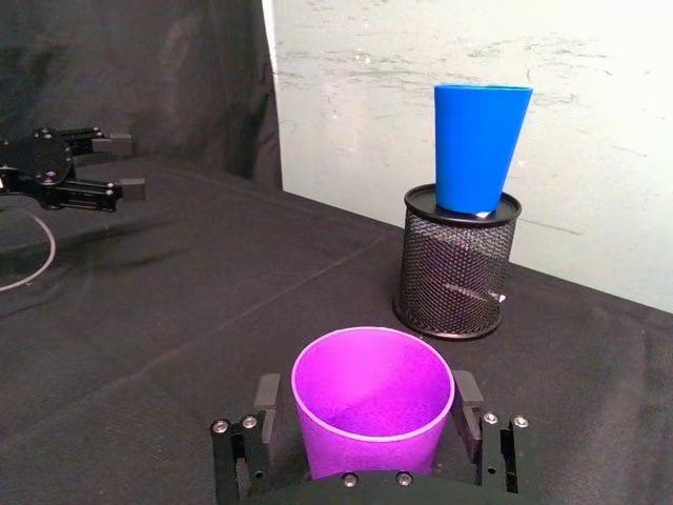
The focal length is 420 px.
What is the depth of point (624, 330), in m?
0.33
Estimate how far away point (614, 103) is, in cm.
54.5
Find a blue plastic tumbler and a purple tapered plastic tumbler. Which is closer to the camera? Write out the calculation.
Blue plastic tumbler: at (481, 146), depth: about 26.3 cm
Purple tapered plastic tumbler: at (373, 420), depth: about 20.7 cm
Depths: 20.7 < 26.3
Answer: purple tapered plastic tumbler
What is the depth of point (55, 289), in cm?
37.7
